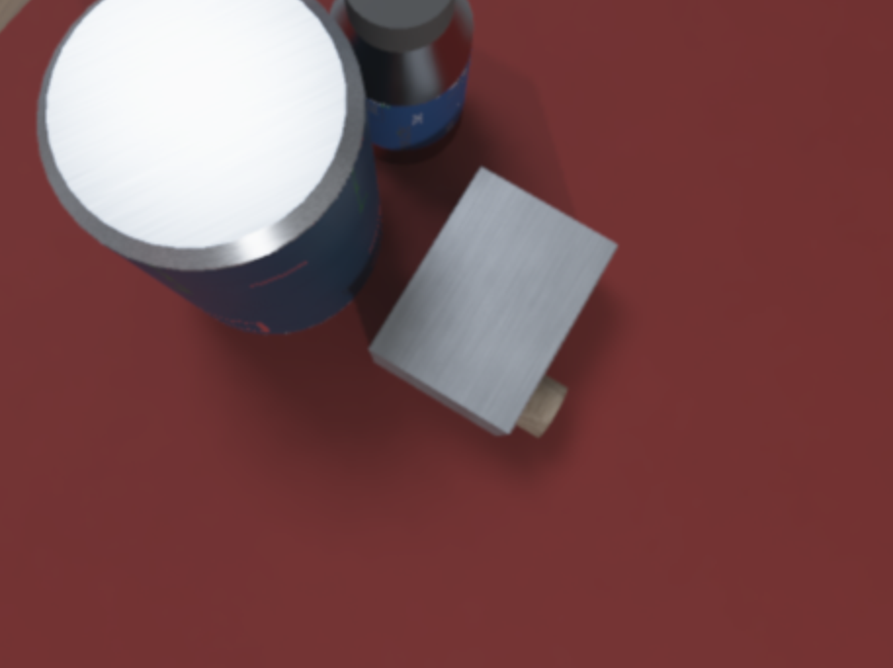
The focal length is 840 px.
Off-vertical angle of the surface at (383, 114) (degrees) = 0
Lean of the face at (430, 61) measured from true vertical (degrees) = 25
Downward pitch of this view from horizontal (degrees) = 82
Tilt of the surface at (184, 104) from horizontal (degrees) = 0
